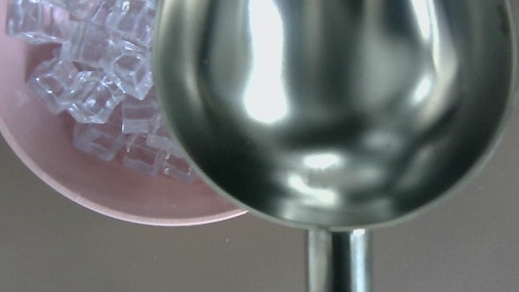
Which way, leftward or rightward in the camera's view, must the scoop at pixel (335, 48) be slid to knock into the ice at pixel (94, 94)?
leftward
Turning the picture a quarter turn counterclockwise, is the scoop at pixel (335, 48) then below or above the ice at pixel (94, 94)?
above
